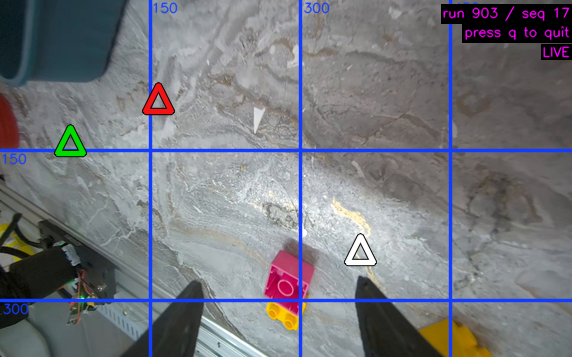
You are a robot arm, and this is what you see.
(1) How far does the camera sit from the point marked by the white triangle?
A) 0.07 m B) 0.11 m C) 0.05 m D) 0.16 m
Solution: D
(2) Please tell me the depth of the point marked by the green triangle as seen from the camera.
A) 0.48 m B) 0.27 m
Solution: B
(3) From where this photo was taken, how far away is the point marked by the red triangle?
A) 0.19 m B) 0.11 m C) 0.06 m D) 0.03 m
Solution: A
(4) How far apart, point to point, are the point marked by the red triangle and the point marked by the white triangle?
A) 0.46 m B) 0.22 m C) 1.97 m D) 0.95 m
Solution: B
